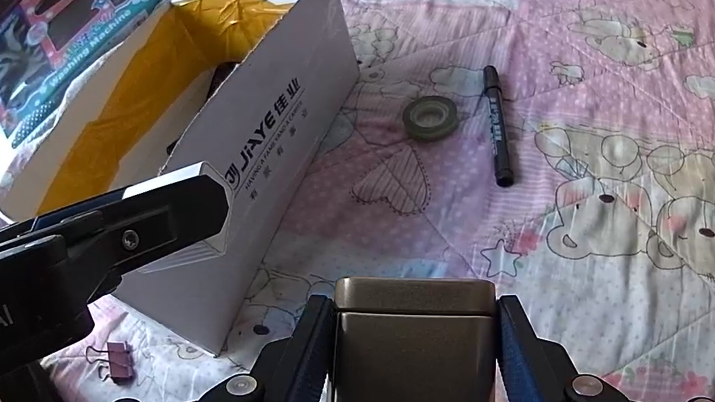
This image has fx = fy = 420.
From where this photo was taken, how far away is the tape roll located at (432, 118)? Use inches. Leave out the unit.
14.0

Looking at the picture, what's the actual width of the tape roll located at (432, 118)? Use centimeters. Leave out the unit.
4.7

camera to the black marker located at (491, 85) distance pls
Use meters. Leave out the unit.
0.357

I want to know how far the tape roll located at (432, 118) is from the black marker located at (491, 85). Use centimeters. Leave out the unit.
6.2

